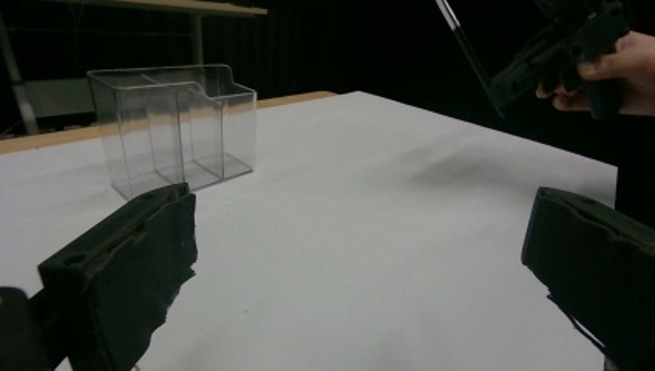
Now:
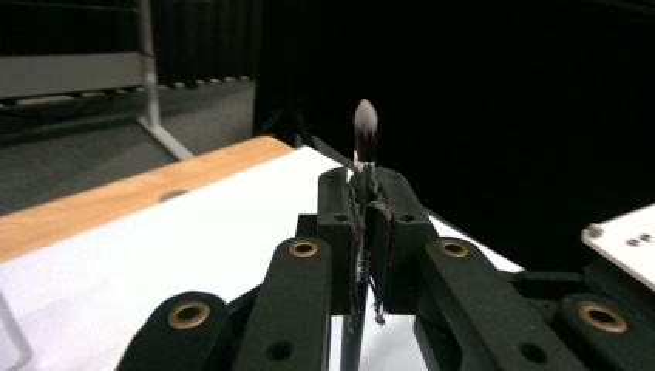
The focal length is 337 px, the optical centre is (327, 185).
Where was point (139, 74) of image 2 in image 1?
hidden
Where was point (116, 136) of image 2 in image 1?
hidden
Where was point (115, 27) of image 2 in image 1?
[169, 55]
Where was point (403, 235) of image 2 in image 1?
on the gripper
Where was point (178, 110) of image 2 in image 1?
hidden
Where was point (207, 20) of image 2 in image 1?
[243, 48]
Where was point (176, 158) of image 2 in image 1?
hidden
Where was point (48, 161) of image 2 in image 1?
hidden
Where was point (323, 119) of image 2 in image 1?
hidden
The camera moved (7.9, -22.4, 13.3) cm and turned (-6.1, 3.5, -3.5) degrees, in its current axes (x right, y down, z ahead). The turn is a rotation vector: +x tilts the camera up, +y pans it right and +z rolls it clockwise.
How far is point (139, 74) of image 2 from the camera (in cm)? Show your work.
Same point in image 1: hidden, so can't triangulate
Depth ~ 155.1 cm
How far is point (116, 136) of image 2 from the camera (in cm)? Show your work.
Same point in image 1: hidden, so can't triangulate
Depth ~ 163.6 cm
